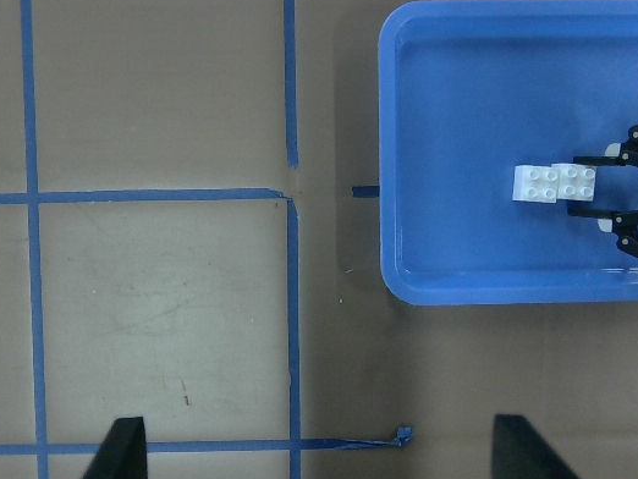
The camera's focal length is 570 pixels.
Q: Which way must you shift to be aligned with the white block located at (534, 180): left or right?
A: right
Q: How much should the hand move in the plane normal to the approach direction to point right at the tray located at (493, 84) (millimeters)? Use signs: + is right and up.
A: (181, 138)
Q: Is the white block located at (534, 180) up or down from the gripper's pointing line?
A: up
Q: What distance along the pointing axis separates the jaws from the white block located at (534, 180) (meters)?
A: 0.355
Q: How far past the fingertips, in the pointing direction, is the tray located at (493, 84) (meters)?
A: 0.378
